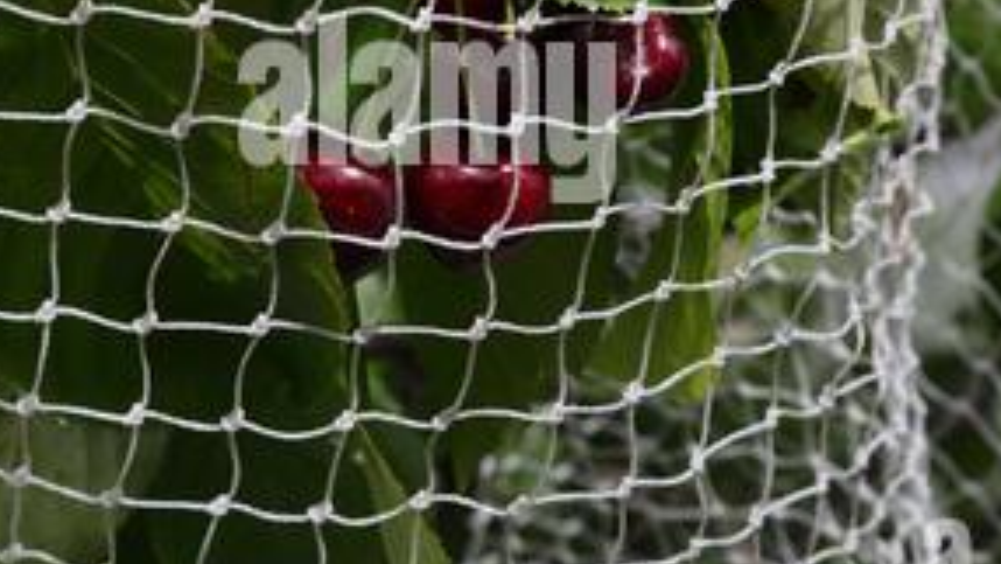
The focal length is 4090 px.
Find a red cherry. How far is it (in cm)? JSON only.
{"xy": [477, 197], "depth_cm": 66.2}
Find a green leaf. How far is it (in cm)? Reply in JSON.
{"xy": [96, 166], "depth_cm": 67.5}
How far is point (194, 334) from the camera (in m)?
0.69
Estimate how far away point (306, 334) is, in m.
0.68
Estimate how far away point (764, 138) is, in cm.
70.8
